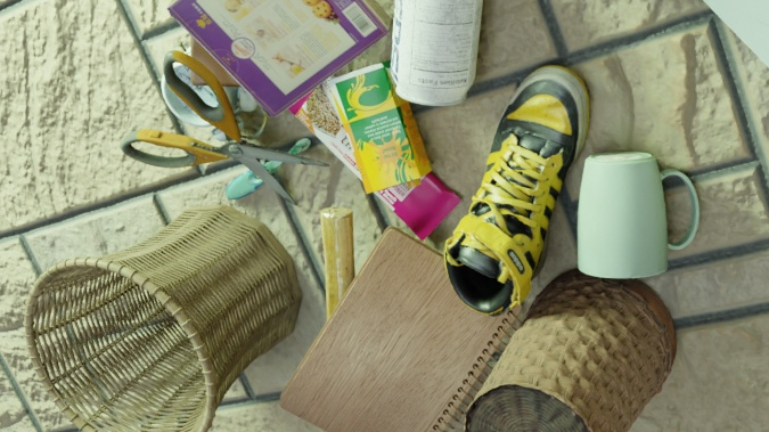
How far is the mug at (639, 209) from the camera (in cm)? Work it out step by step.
Edges: (636, 151), (636, 278)
True size: about 11.5 cm
Apparent size = 278 - 151 = 127 px
Focal length: about 1050 px
Depth = focal length * true size / apparent size = 1050 * 11.5 / 127 = 95.1 cm
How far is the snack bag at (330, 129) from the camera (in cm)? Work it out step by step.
Edges: (310, 93), (443, 221)
True size: about 18.6 cm
Apparent size = sqrt((443 - 310)^2 + (221 - 93)^2) = 185 px
Depth = focal length * true size / apparent size = 1050 * 18.6 / 185 = 105.6 cm
